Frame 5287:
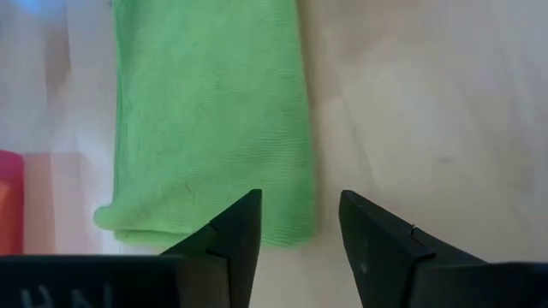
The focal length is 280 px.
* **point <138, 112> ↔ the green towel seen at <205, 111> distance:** 6.9 cm
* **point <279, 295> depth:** 14.4 cm
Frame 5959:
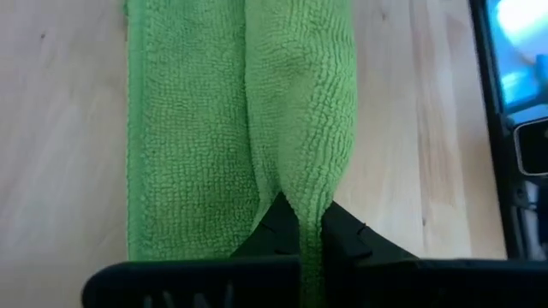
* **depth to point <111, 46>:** 10.5 cm
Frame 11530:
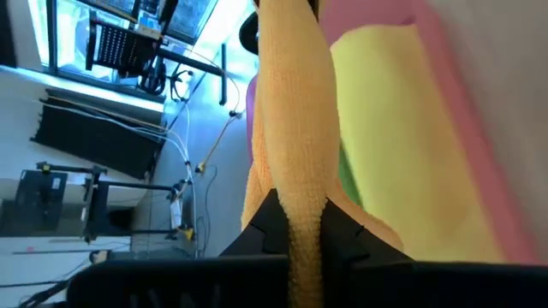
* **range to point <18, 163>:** 400.3 cm
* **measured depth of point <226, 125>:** 266.3 cm
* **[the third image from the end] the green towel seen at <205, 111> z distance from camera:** 17.6 cm
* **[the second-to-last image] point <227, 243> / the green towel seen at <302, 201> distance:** 3.6 cm
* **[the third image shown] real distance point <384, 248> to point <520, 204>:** 14.5 cm
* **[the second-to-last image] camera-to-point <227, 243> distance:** 10.4 cm
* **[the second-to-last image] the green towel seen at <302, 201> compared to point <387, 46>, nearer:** The green towel seen at <302, 201>
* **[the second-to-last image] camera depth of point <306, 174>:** 9.2 cm
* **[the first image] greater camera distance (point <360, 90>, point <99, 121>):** Point <99, 121>
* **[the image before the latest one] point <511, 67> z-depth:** 26.8 cm
